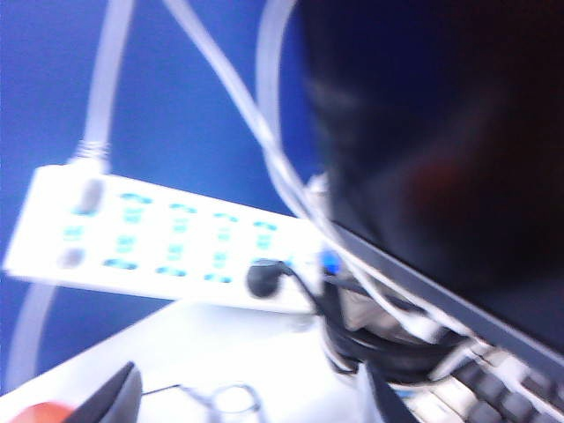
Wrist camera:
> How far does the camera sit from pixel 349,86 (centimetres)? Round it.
17 cm.
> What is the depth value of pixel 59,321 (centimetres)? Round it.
43 cm.
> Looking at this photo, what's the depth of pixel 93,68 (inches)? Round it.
14 in.
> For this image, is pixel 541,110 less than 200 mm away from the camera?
Yes.
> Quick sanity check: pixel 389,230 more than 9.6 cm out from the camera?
Yes.
